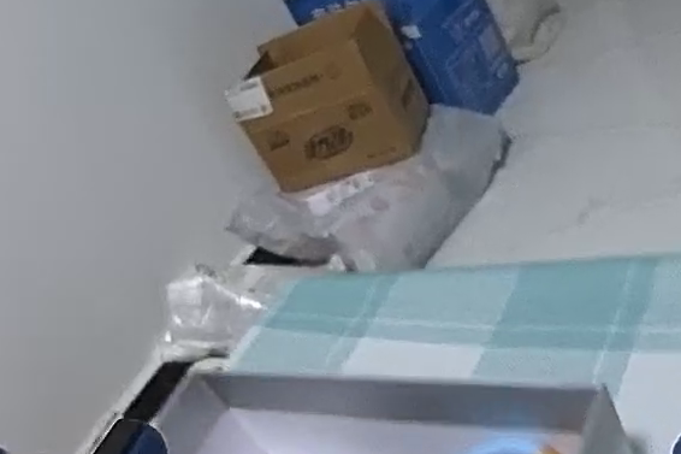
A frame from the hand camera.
As seen in the frame, should the plastic bag at x=379, y=220 be carried up or down to reach the box at x=332, y=101?

up

Is the box at x=332, y=101 wider than 160 mm across? Yes or no?

yes

